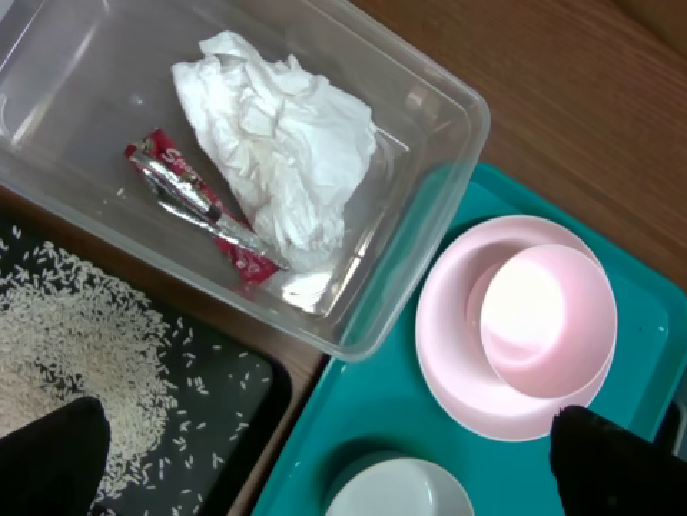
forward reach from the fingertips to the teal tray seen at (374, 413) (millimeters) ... 213
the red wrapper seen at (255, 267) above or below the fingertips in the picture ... above
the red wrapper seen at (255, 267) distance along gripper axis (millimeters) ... 233
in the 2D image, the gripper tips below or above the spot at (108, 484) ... above
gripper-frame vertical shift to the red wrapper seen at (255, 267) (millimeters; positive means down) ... 83
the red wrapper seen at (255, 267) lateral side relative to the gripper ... left
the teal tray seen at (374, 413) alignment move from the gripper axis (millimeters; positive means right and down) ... 34, 206
